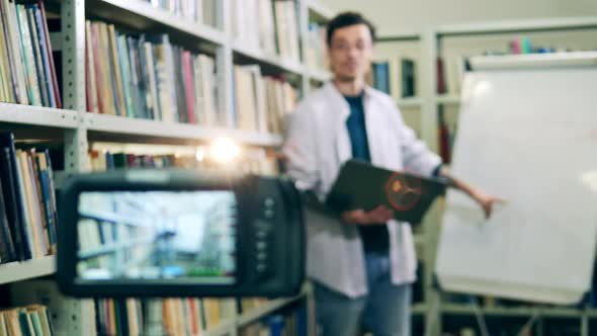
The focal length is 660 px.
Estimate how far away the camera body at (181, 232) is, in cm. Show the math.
Edges: (56, 232), (305, 232)
True size ≈ 22.8 cm
Apparent size = 305 − 56 = 249 px
Depth = focal length × true size ÷ apparent size = 660 × 22.8 ÷ 249 = 60.4 cm
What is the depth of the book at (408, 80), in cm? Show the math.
Edges: (408, 58), (408, 97)
True size ≈ 19.7 cm
Apparent size = 97 − 58 = 39 px
Depth = focal length × true size ÷ apparent size = 660 × 19.7 ÷ 39 = 333.4 cm
